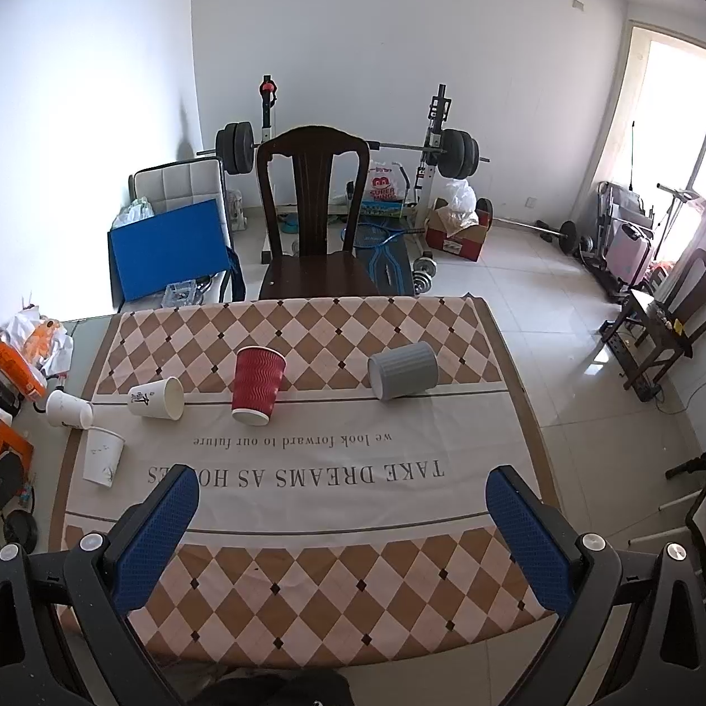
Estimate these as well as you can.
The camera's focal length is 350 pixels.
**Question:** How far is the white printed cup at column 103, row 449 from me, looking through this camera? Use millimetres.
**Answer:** 452

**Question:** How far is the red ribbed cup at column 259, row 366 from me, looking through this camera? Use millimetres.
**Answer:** 541

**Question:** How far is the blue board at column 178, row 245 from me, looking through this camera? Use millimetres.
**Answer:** 1126

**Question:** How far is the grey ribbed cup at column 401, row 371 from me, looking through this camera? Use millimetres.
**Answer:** 551

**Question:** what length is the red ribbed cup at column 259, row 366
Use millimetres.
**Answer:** 127

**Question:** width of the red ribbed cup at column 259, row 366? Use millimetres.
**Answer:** 73

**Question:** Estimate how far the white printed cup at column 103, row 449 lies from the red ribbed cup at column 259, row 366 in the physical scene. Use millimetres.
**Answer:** 302

